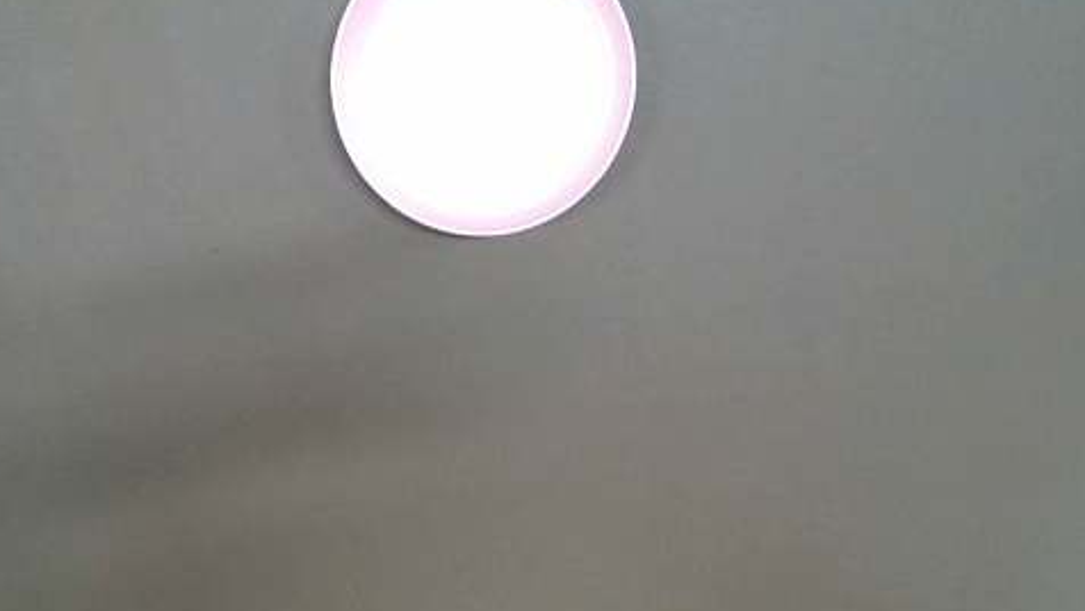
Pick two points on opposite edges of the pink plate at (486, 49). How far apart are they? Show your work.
Real size ≈ 19.6 cm
Edge pixels: (331, 78), (634, 78)
Size in pixels = 634 - 331 = 303 px
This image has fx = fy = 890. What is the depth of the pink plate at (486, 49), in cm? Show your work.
Distance = focal length · real size / size in pixels = 890 · 19.6 / 303 = 57.6 cm
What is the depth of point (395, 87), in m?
0.577
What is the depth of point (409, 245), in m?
0.617
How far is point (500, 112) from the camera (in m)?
0.583
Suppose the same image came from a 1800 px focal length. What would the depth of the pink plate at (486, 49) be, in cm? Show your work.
Distance = focal length · real size / size in pixels = 1800 · 19.6 / 303 = 116.4 cm
